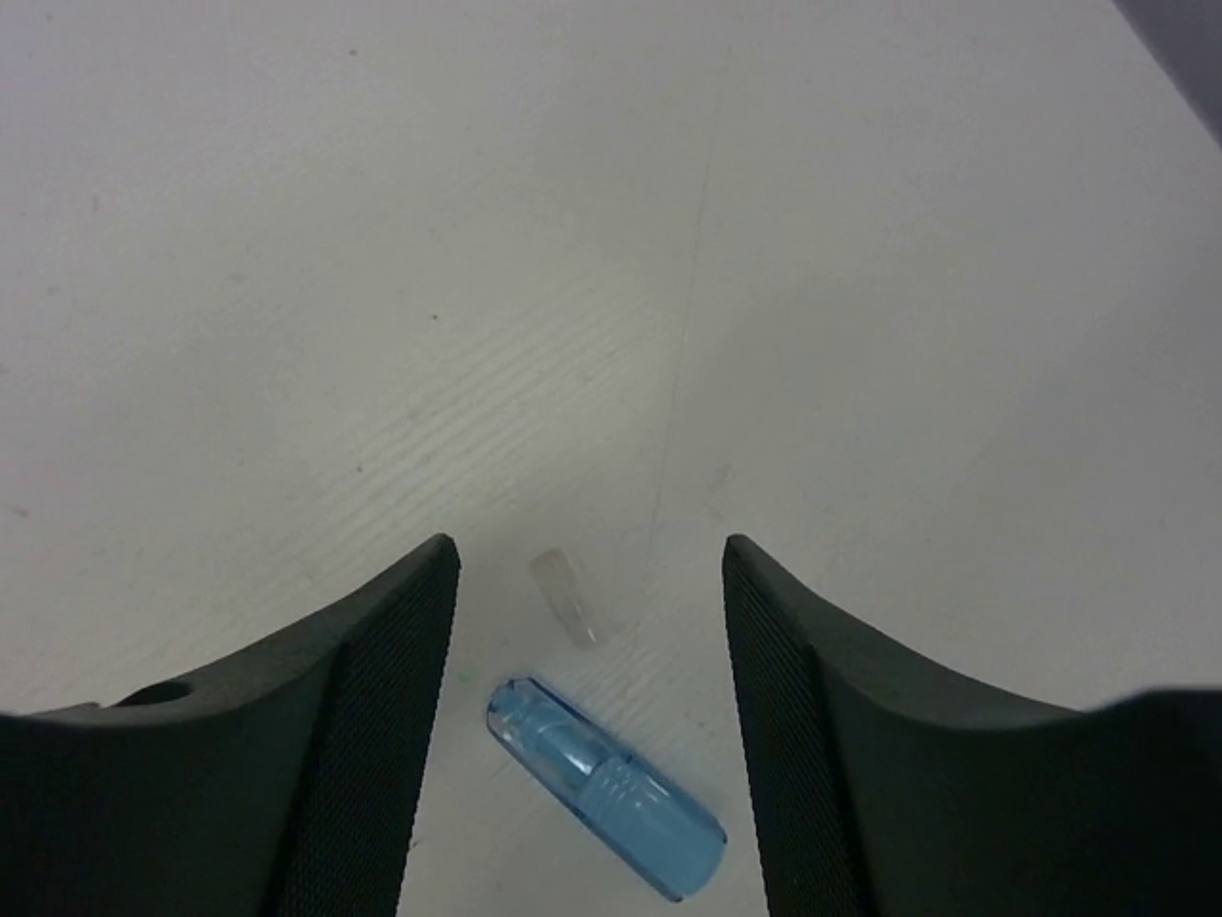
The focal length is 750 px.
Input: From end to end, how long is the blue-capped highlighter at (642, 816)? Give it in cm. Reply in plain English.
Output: Estimated 8.5 cm.
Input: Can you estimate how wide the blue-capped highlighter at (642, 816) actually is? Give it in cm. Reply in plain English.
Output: 2.4 cm, roughly.
